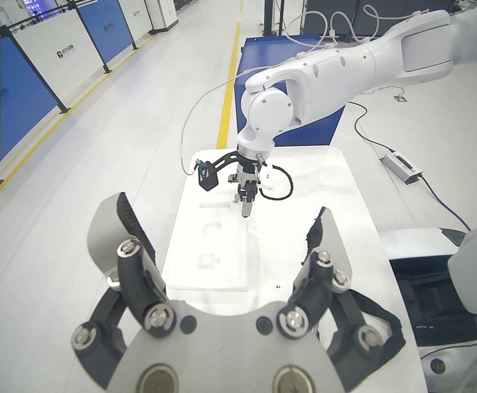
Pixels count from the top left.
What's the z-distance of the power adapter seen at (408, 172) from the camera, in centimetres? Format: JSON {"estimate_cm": 123.1}
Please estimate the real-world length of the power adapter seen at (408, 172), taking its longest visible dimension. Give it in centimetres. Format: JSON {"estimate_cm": 28.2}
